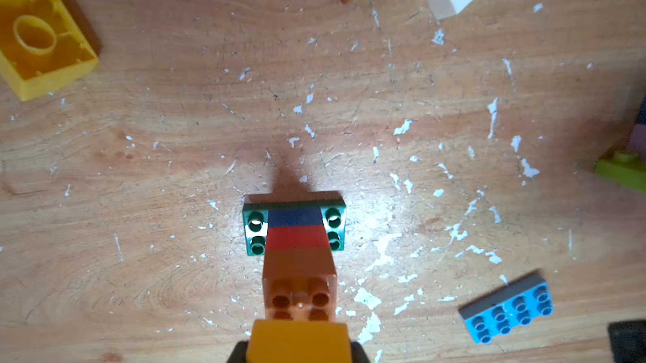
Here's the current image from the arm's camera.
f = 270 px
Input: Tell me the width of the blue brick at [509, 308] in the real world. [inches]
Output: 1.3
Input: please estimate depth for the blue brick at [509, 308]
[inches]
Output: 8.2
